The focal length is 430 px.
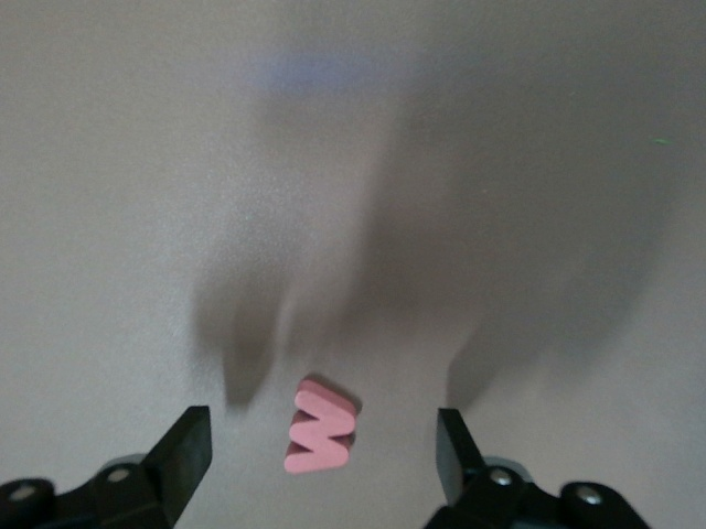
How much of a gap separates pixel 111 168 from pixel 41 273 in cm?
5.0

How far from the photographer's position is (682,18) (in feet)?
0.44

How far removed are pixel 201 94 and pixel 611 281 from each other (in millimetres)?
158

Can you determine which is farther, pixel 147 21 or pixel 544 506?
pixel 147 21

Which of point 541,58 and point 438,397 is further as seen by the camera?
point 438,397

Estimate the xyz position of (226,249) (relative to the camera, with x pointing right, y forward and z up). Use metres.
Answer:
(-0.046, 0.154, 0.006)

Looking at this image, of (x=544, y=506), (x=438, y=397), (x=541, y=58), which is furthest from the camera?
(x=438, y=397)

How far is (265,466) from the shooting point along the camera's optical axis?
0.17 m

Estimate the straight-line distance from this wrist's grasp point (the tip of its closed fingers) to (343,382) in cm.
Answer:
1.6

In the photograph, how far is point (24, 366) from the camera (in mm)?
166

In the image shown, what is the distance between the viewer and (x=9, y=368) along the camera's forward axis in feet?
0.55

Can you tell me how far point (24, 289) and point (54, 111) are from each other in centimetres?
6.7

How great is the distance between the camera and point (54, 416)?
17.1 cm

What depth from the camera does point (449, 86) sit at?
140 millimetres

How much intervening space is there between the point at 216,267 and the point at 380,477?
0.11 m

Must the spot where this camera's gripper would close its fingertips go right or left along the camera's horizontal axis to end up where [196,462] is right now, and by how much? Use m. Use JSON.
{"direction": "left", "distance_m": 0.041}

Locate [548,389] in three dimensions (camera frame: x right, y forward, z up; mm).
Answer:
(74, 163, -47)

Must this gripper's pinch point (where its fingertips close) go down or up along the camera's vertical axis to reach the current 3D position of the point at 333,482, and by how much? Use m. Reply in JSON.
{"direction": "down", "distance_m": 0.029}

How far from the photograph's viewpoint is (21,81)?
0.468ft

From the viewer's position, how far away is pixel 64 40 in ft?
0.46

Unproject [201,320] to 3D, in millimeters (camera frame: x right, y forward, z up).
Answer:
(-58, 160, -20)

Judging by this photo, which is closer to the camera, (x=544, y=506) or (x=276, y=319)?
(x=544, y=506)

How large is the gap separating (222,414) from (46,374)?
71 millimetres

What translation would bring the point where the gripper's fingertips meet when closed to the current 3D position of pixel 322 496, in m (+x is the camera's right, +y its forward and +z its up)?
(-0.003, 0.012, -0.036)

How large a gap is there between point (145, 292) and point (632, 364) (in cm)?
18.5

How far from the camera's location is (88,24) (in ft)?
0.45

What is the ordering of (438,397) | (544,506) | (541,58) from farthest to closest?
1. (438,397)
2. (541,58)
3. (544,506)
